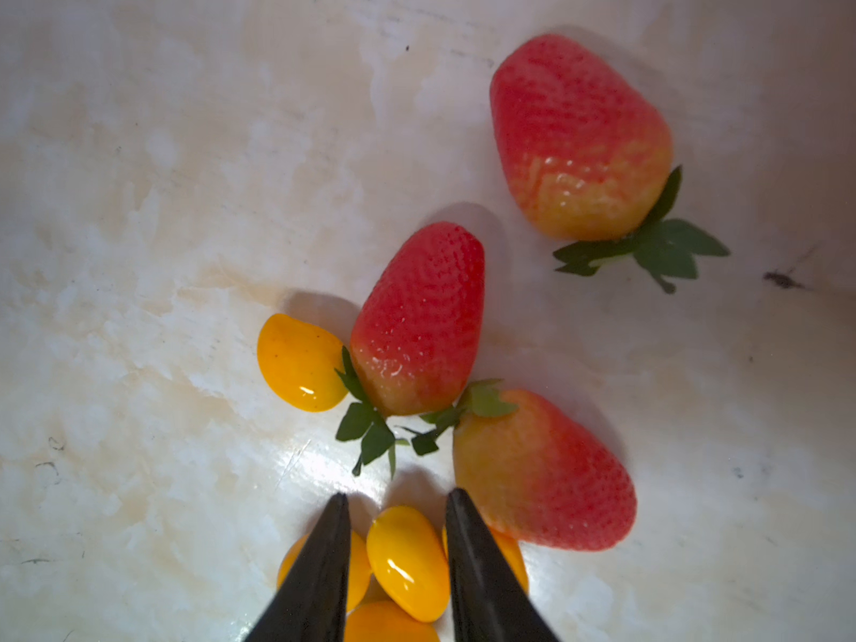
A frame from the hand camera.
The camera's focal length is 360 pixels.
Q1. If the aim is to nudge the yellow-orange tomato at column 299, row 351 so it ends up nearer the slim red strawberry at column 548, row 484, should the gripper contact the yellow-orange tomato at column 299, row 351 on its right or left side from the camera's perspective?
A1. left

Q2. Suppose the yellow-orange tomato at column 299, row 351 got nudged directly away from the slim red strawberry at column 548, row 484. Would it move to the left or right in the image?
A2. left

